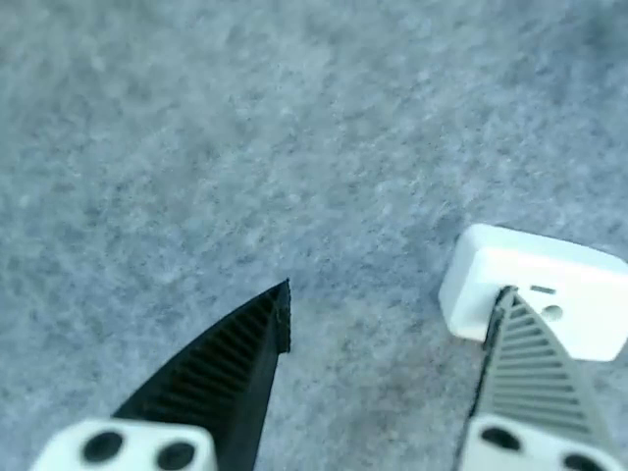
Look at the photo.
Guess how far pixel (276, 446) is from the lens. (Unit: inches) Roughly 6.5 in from the viewpoint.
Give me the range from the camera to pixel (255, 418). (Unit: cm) Estimated at 9.9 cm.
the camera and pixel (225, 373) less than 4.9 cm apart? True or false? False
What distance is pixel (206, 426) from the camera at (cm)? Somewhere near 8.2 cm.
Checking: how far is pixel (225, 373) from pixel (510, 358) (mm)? 59 mm or so.
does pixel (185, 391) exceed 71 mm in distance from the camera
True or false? True
